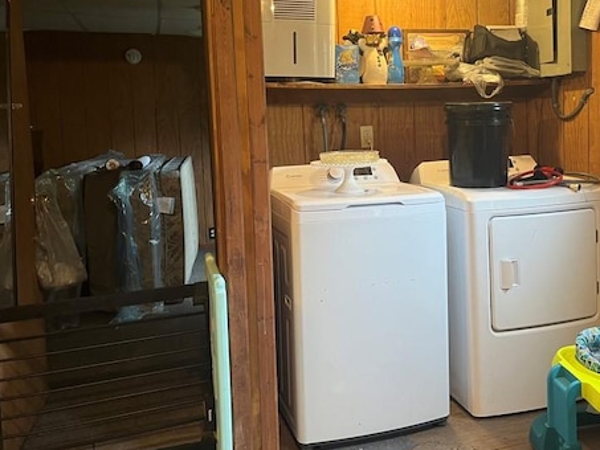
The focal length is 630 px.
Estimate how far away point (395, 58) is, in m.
2.95
